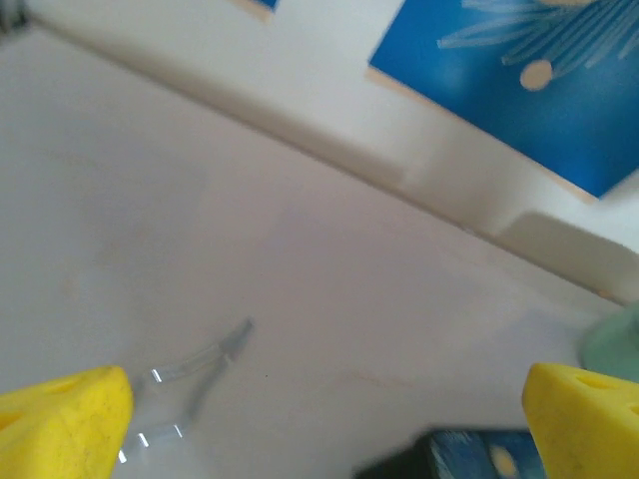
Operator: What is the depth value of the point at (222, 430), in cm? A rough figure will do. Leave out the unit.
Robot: 26
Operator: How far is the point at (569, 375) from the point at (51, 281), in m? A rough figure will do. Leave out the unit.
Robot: 0.30
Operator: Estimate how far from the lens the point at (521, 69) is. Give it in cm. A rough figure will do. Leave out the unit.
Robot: 48
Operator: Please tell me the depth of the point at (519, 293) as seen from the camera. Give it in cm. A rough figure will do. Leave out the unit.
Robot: 55
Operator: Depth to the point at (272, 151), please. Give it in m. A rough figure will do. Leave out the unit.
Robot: 0.50
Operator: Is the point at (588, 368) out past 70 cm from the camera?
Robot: No.
